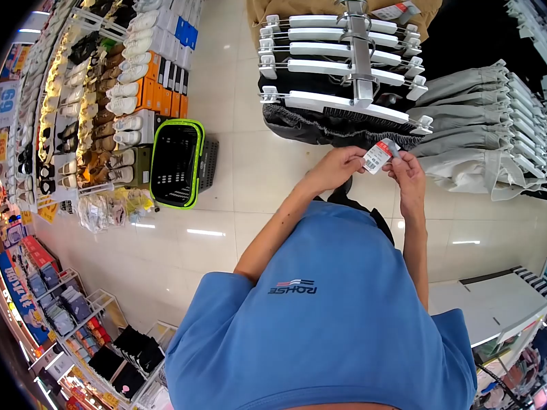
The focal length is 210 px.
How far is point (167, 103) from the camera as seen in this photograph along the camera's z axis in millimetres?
1305

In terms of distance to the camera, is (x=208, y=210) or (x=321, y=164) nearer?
(x=321, y=164)

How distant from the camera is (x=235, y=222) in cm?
165.5

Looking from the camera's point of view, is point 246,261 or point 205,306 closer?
point 205,306

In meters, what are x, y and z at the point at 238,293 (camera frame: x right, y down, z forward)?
(-0.056, 0.137, 0.302)

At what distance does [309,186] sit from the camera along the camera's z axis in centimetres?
38.2

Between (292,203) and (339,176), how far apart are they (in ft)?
0.34

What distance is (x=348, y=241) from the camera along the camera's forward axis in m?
0.33

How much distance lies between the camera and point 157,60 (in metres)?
1.08

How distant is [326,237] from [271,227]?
113 millimetres

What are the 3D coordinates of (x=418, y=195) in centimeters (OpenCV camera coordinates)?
(28.8, -1.9, 34.8)

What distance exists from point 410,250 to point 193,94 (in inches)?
78.08

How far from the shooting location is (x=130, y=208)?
1.46 metres

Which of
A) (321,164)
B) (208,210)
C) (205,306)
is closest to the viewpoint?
(205,306)

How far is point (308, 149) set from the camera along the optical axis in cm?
139.6

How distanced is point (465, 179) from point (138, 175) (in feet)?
5.39

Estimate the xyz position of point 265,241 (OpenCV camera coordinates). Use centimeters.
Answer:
(-1.5, 7.1, 40.6)

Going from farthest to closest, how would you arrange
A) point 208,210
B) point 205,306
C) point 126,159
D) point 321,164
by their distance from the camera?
point 208,210
point 126,159
point 321,164
point 205,306

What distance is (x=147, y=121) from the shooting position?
1141 millimetres

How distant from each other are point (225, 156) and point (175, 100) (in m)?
0.65

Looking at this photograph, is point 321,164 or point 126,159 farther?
point 126,159

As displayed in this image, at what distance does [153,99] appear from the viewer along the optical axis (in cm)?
112.4

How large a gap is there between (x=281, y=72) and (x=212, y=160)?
116.8cm
